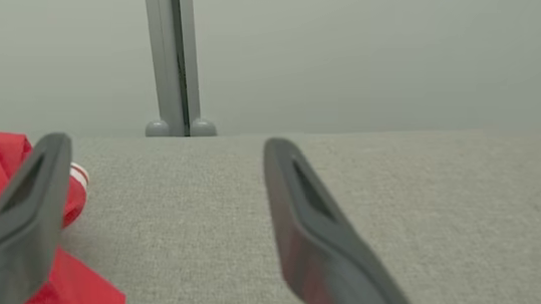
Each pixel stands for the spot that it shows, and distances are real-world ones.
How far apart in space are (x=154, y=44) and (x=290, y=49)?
191mm

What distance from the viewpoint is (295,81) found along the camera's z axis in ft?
2.326

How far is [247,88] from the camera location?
0.714 meters

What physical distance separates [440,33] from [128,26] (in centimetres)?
41.4

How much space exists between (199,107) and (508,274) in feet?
1.664

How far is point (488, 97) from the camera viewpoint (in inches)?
28.65

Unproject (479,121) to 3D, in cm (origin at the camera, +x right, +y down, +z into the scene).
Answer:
(28.4, -4.4, 74.4)

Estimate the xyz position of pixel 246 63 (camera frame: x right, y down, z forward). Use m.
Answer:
(-0.035, -0.126, 0.695)

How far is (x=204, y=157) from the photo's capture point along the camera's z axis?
1.352 ft

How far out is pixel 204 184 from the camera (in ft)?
1.200

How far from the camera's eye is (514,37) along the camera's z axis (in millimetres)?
688

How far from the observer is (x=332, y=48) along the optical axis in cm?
68.8

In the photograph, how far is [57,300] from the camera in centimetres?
20.3

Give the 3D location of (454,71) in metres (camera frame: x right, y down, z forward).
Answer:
(0.240, -0.109, 0.708)

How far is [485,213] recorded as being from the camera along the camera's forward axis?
1.128 ft

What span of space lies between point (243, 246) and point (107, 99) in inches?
19.15
